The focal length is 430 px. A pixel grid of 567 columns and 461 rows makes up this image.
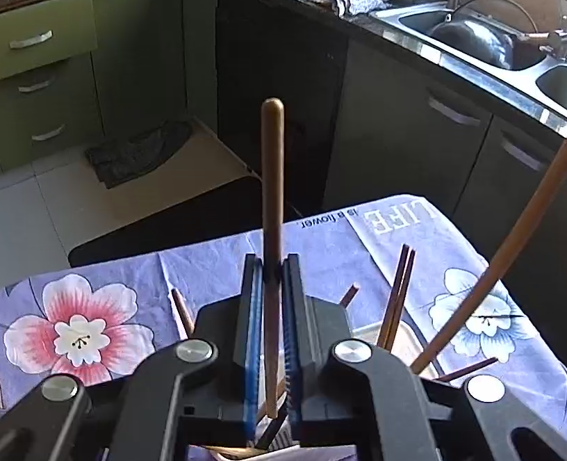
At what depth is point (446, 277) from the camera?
0.509 m

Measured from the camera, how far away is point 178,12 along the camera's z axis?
147.8 centimetres

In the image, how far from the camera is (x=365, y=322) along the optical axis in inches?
18.18

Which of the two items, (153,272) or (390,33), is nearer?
(153,272)

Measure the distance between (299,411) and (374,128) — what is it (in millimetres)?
1002

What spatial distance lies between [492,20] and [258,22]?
2.278 ft

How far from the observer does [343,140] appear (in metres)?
1.118

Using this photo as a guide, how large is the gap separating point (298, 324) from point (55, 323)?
0.423 metres

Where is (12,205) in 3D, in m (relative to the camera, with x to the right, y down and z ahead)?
(-1.074, -0.063, 1.454)

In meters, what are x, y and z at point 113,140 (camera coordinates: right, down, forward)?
(-0.748, -0.379, 1.747)

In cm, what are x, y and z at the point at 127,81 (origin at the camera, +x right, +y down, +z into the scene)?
(-62.7, -58.4, 155.5)

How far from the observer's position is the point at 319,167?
1259 millimetres

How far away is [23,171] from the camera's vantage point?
158.9 centimetres

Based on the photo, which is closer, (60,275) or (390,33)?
(60,275)

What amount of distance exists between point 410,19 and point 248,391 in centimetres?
110.1

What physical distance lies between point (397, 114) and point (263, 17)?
0.524 m

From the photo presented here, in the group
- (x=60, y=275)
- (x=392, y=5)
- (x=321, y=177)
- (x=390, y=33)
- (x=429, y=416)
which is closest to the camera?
(x=429, y=416)

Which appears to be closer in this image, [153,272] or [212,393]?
[212,393]

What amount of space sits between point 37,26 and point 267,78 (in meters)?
0.786

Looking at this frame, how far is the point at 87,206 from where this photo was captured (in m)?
1.512

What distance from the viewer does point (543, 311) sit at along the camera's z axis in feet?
2.661

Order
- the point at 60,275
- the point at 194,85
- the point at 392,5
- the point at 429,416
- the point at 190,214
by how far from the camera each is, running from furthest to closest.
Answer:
the point at 194,85 > the point at 190,214 > the point at 392,5 > the point at 60,275 > the point at 429,416

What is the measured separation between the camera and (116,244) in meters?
1.408
